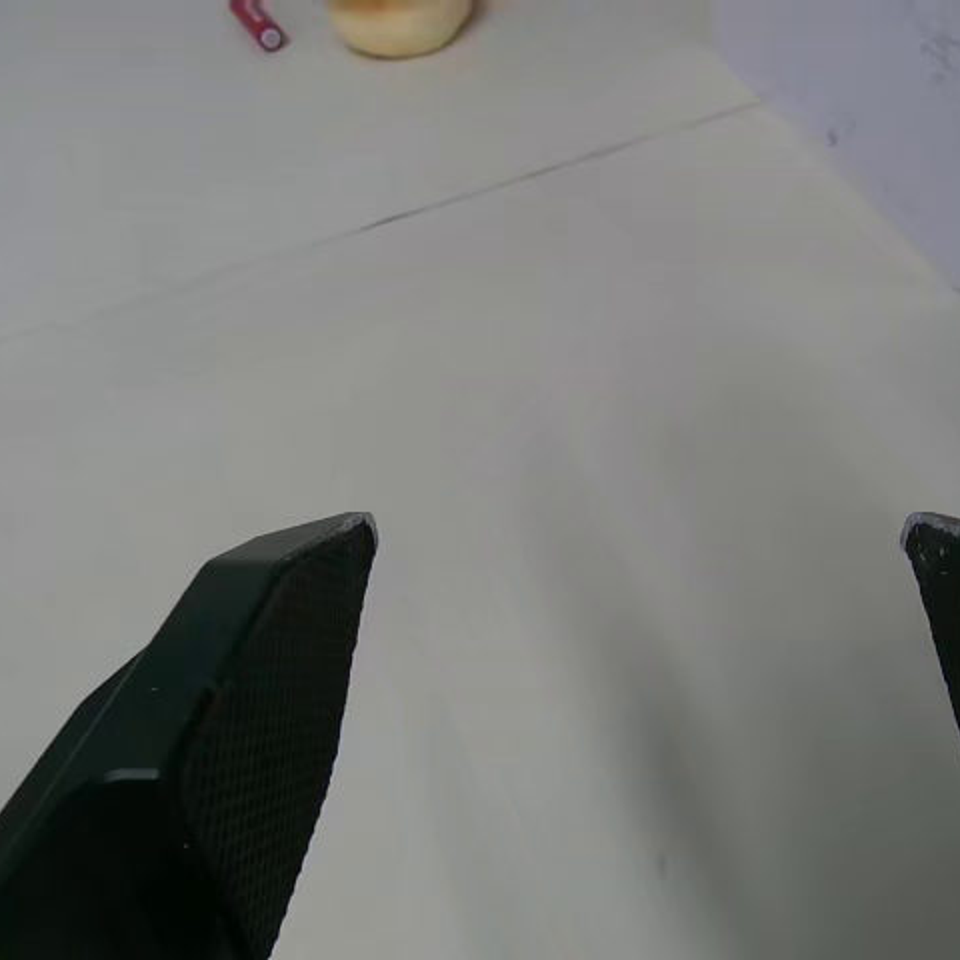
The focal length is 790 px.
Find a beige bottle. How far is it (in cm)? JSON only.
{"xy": [423, 31], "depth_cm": 38.7}
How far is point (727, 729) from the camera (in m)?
0.21
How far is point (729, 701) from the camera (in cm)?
21.1
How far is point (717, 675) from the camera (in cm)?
21.6
